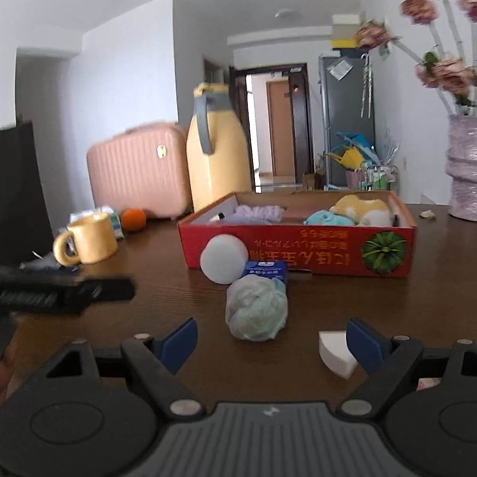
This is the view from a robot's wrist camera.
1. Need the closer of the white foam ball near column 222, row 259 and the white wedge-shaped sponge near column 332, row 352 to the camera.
the white wedge-shaped sponge
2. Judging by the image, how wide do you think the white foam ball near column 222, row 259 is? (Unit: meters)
0.060 meters
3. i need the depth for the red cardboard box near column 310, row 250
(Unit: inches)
14.7 inches
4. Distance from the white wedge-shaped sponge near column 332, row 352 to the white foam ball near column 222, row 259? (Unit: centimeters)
19.4 centimeters
